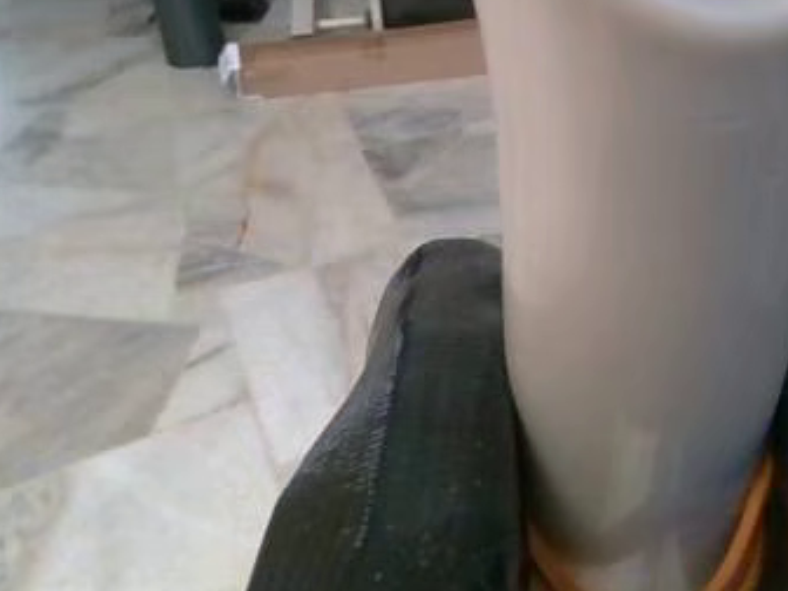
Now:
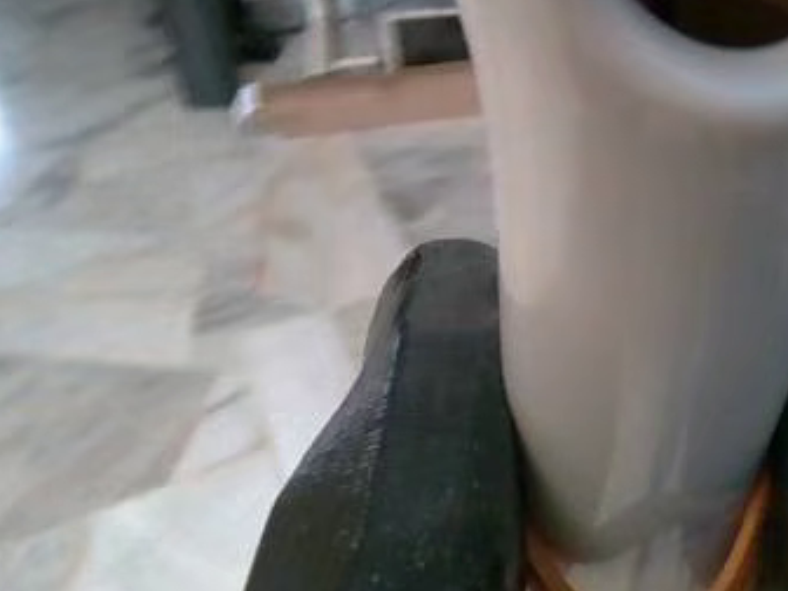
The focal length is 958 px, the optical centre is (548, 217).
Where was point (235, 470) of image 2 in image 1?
[216, 422]
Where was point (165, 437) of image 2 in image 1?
[146, 389]
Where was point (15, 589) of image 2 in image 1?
out of view
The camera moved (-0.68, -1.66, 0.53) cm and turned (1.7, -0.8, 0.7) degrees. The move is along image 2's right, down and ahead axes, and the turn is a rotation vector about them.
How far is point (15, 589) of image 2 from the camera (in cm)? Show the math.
Match in image 1: out of view, so can't triangulate
Estimated depth ≈ 99.8 cm
